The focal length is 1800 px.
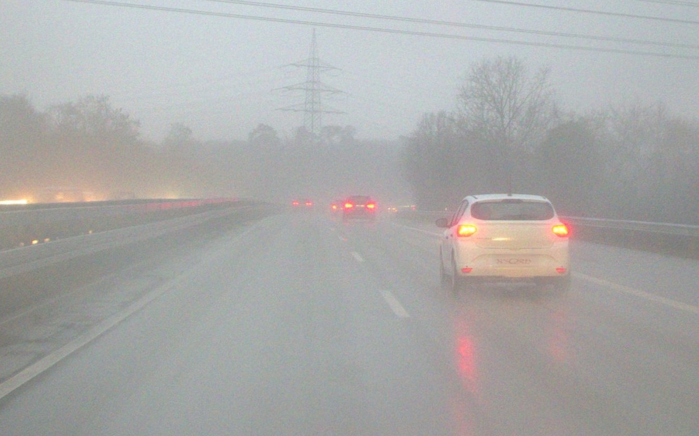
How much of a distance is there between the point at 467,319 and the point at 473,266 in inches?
29.6

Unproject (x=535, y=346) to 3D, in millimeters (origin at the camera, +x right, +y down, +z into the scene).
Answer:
(2579, 1769, 25092)

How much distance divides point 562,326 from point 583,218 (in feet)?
5.04

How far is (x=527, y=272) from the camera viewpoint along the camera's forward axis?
82.1 ft

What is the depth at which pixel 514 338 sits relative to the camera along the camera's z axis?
25.1 metres

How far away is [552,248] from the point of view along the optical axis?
25.1 metres

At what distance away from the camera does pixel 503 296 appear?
25.1 m

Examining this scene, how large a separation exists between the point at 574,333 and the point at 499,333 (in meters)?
1.08

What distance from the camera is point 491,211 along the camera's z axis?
998 inches

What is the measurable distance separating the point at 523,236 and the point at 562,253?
60cm

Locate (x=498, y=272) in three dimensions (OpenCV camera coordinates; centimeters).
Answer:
(208, 76, 2522)

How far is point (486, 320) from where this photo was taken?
25112 mm

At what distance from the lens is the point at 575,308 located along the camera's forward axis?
25044 millimetres

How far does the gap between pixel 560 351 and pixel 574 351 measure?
0.21m

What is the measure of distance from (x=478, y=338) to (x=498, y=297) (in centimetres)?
65

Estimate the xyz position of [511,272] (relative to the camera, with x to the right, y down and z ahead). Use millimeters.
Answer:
(2246, 755, 25124)

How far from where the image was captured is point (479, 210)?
25.4 metres

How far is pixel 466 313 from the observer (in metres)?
25.2
